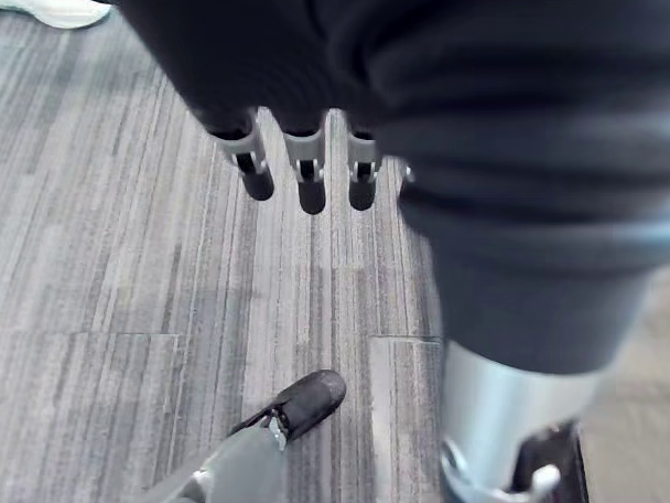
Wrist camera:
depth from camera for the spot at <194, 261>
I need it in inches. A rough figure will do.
22in.

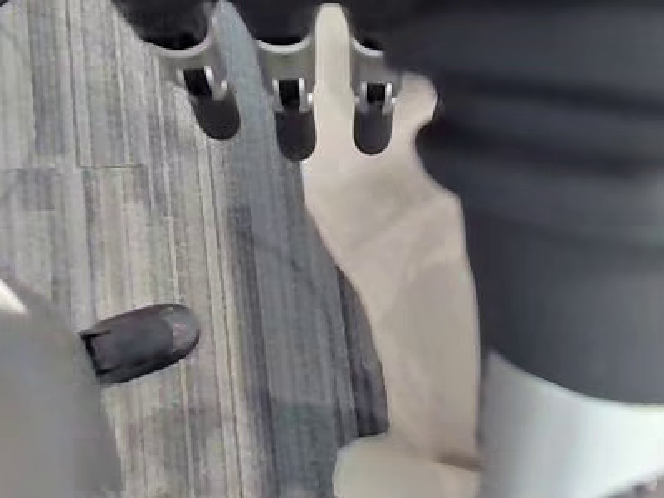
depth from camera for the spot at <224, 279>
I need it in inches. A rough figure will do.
22in.

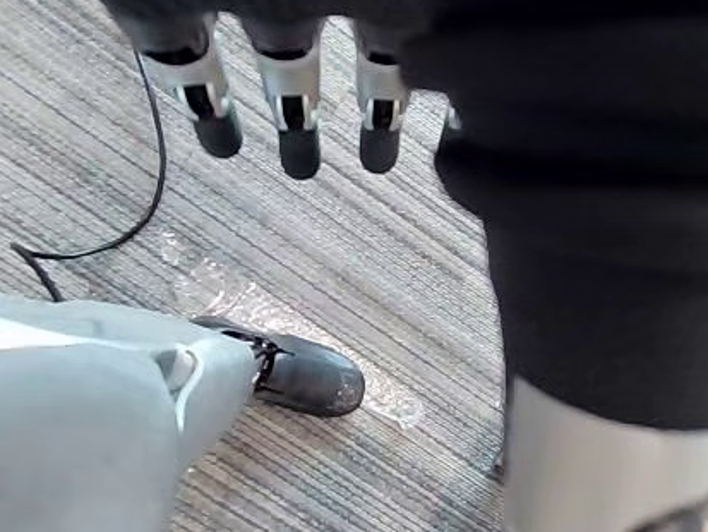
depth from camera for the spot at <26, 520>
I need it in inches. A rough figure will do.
5in.

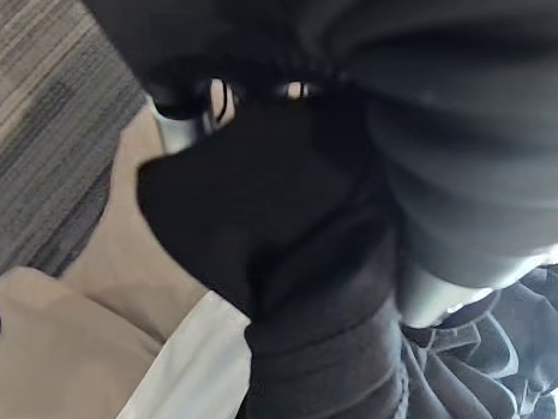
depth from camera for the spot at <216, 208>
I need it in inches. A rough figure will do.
3in.

